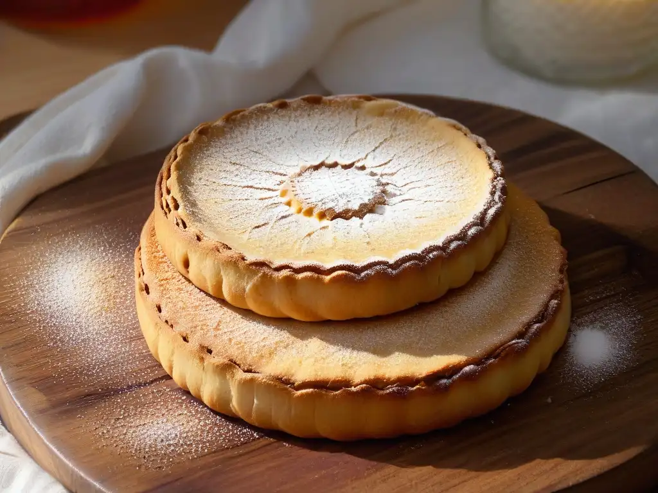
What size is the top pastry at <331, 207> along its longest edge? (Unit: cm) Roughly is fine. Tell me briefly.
My estimate is 16cm.
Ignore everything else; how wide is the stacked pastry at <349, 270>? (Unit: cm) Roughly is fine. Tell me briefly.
It's about 19cm across.
